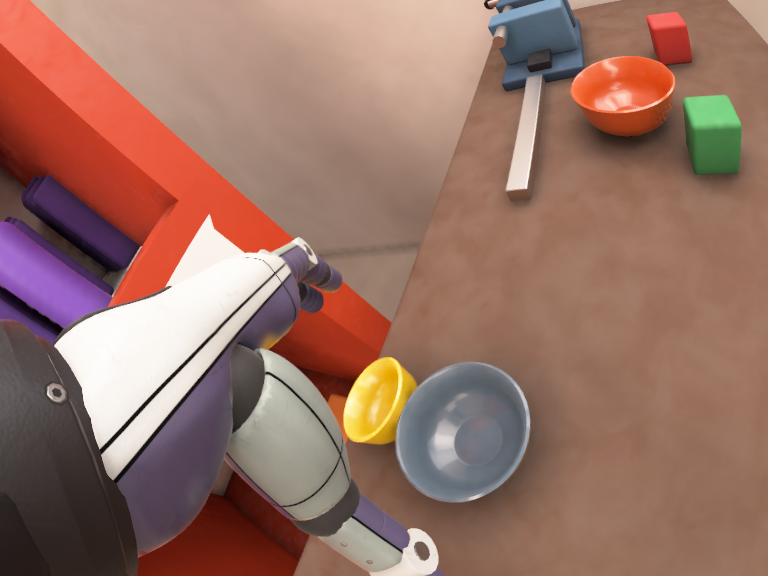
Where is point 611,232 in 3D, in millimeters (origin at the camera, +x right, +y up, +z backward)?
(203, 49, -296)

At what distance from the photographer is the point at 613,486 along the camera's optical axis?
0.196m

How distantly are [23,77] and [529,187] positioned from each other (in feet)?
1.888

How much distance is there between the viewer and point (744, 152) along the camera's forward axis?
23.6 centimetres

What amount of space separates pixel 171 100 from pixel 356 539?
66.83 inches

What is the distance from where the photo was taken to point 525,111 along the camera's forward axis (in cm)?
42.7

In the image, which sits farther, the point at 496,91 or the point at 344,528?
the point at 496,91

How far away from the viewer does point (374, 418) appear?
32.6 centimetres

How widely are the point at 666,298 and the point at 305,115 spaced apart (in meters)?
1.204

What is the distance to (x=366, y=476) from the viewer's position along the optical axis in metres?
0.309

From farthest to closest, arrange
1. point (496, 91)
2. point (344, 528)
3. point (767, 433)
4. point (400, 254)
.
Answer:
point (400, 254)
point (496, 91)
point (767, 433)
point (344, 528)

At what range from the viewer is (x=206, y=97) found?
1.215 m

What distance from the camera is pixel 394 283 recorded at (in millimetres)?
1634

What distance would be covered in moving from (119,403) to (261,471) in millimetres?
40

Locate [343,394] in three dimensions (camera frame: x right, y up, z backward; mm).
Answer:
(-111, -291, -1013)

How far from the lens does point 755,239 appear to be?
0.204 meters

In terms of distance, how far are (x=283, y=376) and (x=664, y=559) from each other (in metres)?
0.254

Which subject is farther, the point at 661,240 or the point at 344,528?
the point at 661,240

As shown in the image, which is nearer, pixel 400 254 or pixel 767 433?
pixel 767 433

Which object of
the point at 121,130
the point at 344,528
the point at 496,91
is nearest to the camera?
the point at 344,528

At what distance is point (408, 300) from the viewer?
39.7cm

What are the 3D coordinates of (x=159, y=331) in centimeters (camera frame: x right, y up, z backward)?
(-4.1, -0.8, -6.2)

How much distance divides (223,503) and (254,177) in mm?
1337
